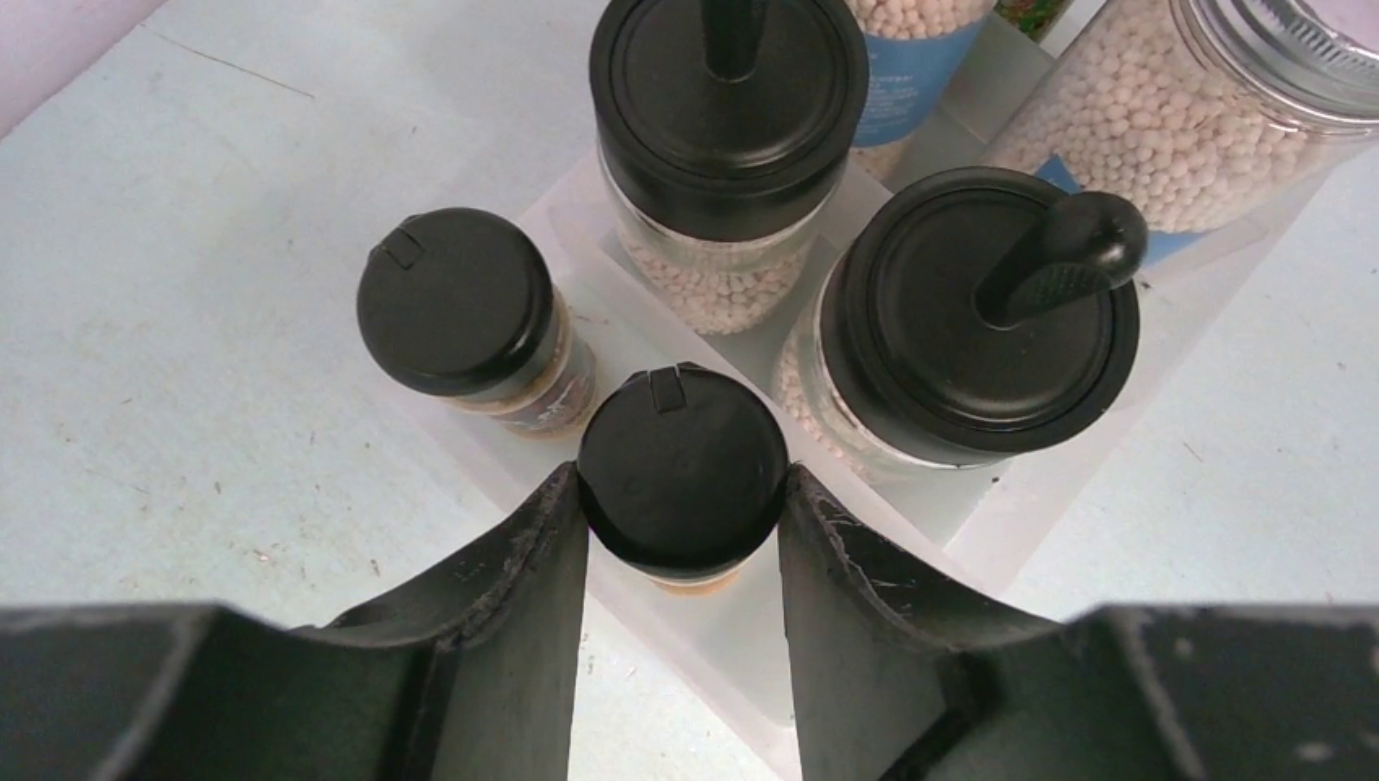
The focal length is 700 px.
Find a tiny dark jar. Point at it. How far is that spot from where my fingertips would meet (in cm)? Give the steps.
Where the fingertips would meet: pixel (685, 477), depth ≈ 14.9 cm
Tiny dark jar: pixel (683, 464), depth ≈ 13.2 cm
Forward = object depth − fingertip depth = 13.2 − 14.9 = -1.7 cm
Right of the fingertips ≈ 0.0 cm
Down from the fingertips ≈ -0.4 cm
Straight-line distance = √(forward² + right² + down²) = √((-1.7)² + 0.0² + (-0.4)²) = 1.7 cm
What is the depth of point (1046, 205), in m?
0.146
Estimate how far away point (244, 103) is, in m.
0.268
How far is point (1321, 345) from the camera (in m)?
0.263
